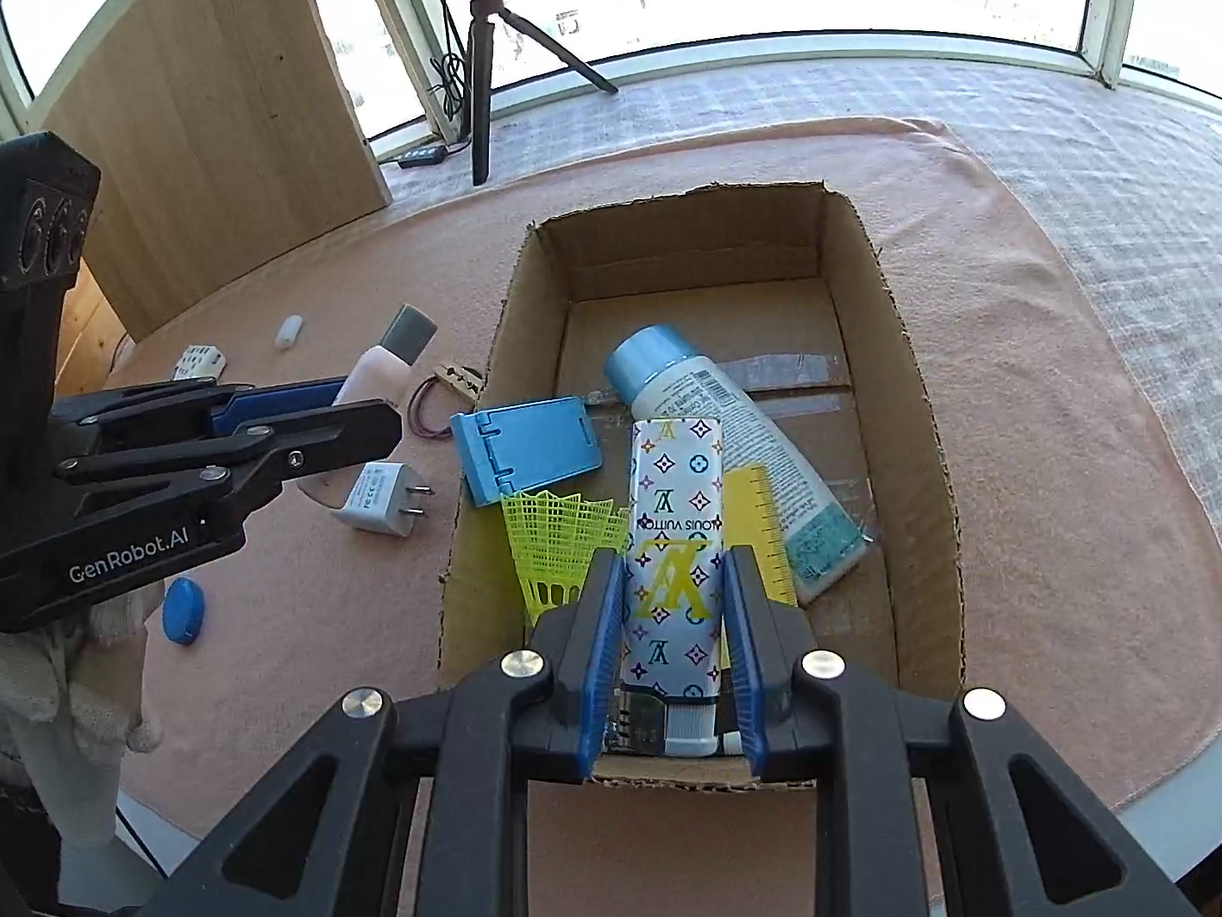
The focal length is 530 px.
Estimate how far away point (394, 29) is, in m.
0.38
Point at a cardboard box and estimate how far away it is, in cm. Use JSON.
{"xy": [771, 277], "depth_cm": 29.6}
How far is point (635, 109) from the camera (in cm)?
47.0
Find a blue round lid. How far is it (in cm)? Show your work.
Pixel: (656, 347)
Edges: (611, 385), (678, 334)
Size in the image = sqrt((678 - 611)**2 + (385 - 334)**2) = 84 px
True size ~ 4.0 cm
Depth = focal length * true size / size in the image = 530 * 4.0 / 84 = 25.2 cm
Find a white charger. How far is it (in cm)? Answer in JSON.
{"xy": [383, 491], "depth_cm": 24.6}
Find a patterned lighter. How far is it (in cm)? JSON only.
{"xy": [670, 612], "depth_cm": 11.4}
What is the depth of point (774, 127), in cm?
39.6
